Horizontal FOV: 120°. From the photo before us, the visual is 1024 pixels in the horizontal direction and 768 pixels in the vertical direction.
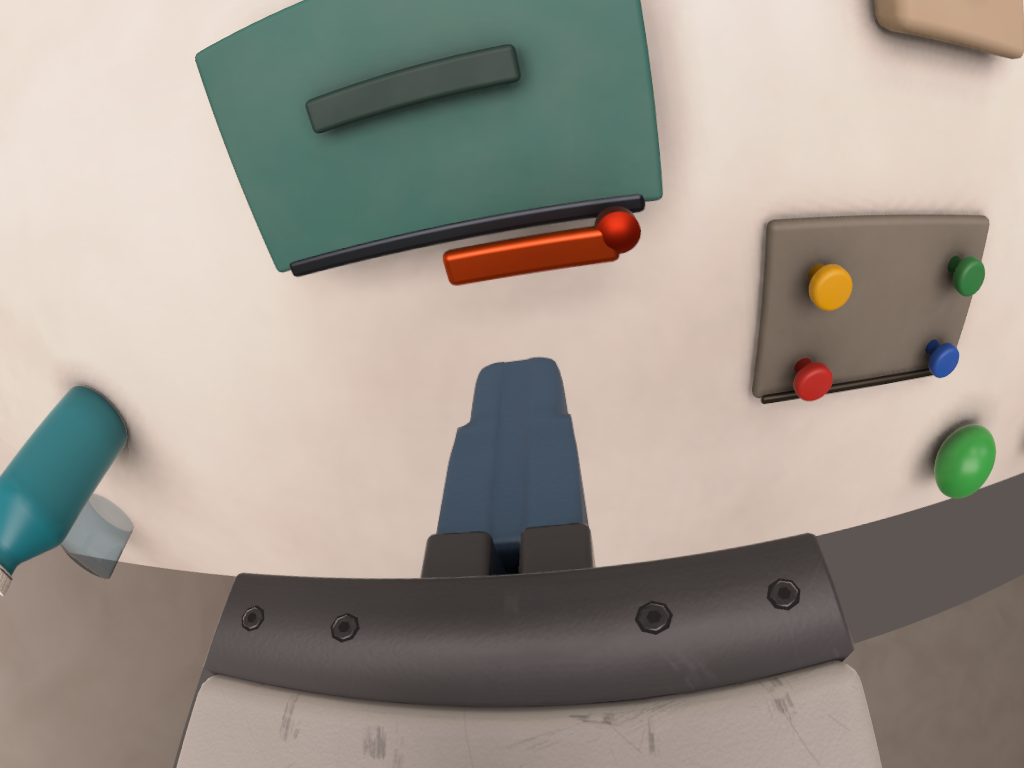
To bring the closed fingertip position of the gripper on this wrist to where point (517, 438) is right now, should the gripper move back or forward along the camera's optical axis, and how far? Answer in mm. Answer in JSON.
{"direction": "back", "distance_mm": 33}

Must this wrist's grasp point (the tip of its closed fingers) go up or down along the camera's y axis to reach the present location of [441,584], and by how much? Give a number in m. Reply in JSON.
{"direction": "down", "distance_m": 0.020}

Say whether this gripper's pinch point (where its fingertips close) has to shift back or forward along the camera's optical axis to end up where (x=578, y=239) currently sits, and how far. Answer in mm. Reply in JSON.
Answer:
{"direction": "forward", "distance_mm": 74}

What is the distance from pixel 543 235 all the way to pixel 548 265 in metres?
0.014

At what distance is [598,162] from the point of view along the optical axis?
0.713 feet

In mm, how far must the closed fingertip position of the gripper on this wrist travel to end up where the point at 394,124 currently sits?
164

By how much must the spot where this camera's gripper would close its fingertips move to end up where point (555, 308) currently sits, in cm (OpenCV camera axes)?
(2.5, -6.0, 20.1)

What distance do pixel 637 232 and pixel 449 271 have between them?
86mm

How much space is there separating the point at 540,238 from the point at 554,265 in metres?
0.014

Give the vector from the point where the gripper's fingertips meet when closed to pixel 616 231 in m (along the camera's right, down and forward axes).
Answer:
(0.040, -0.074, 0.069)

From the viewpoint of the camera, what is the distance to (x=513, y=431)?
9.9 centimetres

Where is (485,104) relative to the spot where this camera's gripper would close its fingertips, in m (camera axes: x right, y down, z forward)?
(-0.017, -0.137, 0.070)

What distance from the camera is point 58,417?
0.352 metres

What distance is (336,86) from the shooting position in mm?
194

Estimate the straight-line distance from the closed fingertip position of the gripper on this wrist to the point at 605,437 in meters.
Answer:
0.286

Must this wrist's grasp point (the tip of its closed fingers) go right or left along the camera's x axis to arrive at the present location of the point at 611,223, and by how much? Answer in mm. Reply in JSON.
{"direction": "right", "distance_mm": 38}

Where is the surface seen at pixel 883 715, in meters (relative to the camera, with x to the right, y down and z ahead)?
(2.790, 2.489, 2.324)

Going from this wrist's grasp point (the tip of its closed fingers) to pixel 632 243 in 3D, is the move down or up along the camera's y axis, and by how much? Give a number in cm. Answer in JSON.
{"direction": "up", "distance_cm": 7.0}

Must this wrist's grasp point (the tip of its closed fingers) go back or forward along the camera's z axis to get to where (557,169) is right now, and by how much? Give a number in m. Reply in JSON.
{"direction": "forward", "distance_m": 0.090}

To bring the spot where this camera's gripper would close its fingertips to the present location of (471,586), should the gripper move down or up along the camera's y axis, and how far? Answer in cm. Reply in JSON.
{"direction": "down", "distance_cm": 2.0}
